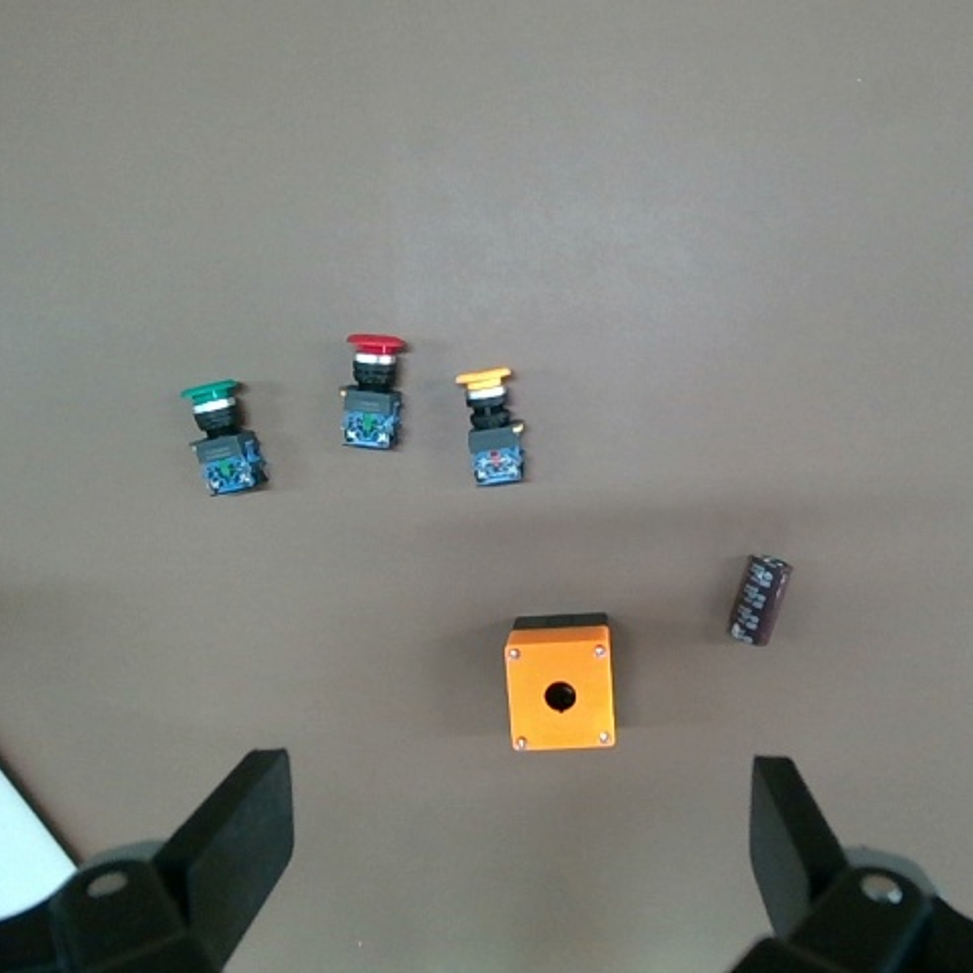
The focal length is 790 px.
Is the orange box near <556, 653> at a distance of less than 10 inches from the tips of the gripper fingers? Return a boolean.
False
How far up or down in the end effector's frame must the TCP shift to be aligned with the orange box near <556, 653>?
Down: 3.7 inches
